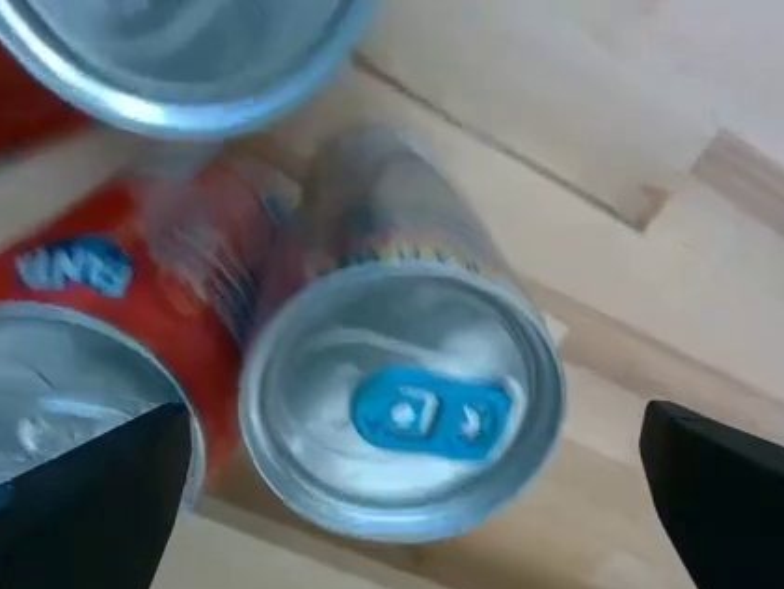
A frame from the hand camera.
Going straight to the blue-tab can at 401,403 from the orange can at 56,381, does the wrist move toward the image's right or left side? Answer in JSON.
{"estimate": "right"}
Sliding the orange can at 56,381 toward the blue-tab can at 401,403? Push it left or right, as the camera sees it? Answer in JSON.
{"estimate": "right"}
